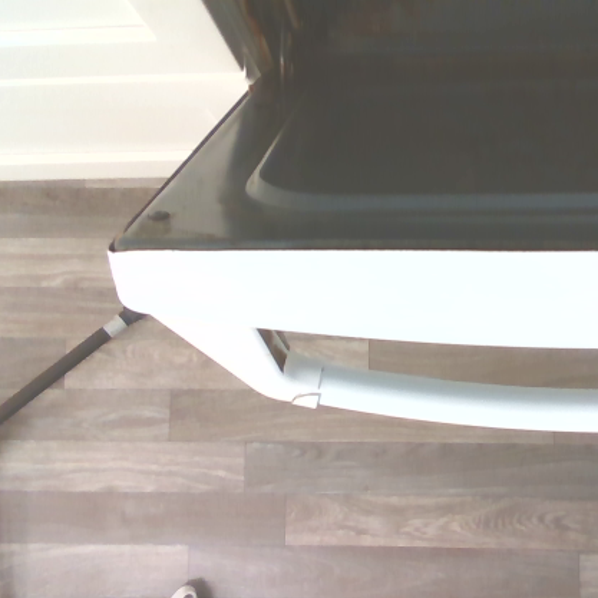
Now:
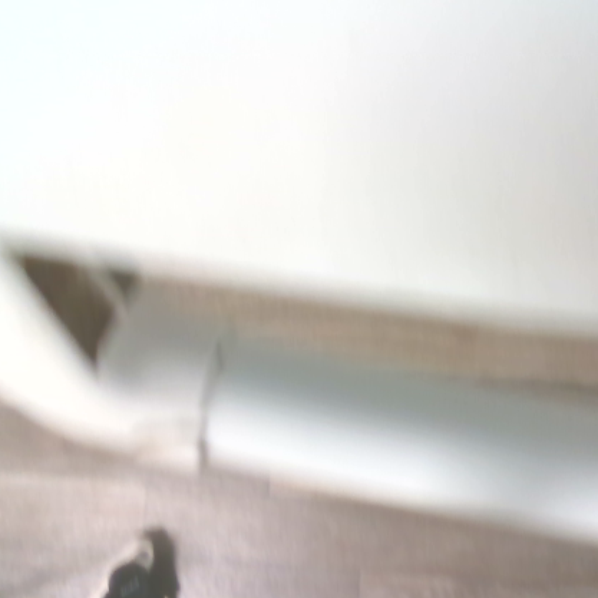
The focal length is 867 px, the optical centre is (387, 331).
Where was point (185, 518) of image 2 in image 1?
[220, 567]
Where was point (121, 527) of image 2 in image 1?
[170, 577]
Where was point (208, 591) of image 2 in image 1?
out of view
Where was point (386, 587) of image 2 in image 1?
out of view
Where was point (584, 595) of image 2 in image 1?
out of view
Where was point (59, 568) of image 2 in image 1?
out of view
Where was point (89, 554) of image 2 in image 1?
out of view
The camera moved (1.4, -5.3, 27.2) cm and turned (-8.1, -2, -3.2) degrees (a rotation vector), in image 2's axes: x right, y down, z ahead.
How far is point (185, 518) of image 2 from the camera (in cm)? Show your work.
In image 1: (220, 567)
Lens distortion: small
With the camera's turn undone = (220, 567) rotated by (8.1, 2, 3.2) degrees = (246, 430)
Disparity in y = 430 - 518 = -88 px
Pixels from centre = 430 - 331 = 99 px
Depth = (focal length × move down - pixels from centre × move ahead) / disparity = (867 × (-5.3) - 99 × 27.2) / (-88) = (-4595.1 - 2692.8) / (-88) = -7287.9 / (-88) = 82.8 cm
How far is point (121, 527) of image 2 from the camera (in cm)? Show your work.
In image 1: (170, 577)
Lens distortion: small
With the camera's turn undone = (170, 577) rotated by (8.1, 2, 3.2) degrees = (198, 436)
Disparity in y = 436 - 527 = -91 px
Pixels from centre = 436 - 331 = 105 px
Depth = (focal length × move down - pixels from centre × move ahead) / disparity = (867 × (-5.3) - 105 × 27.2) / (-91) = (-4595.1 - 2856) / (-91) = -7451.1 / (-91) = 81.9 cm
